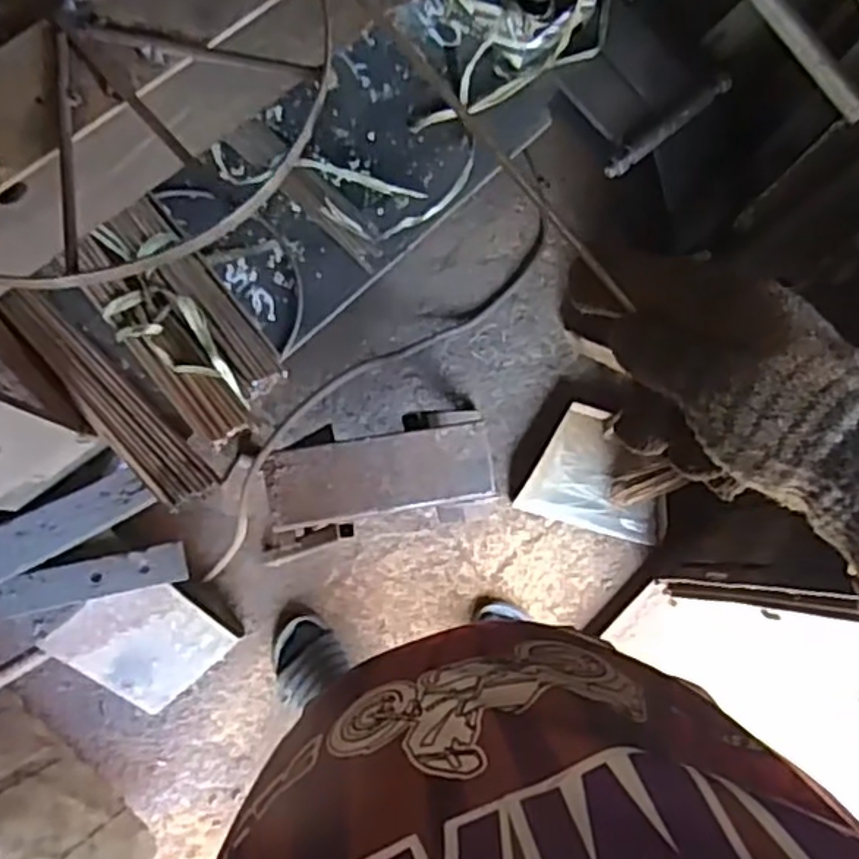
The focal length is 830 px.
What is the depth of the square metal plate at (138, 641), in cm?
109.9
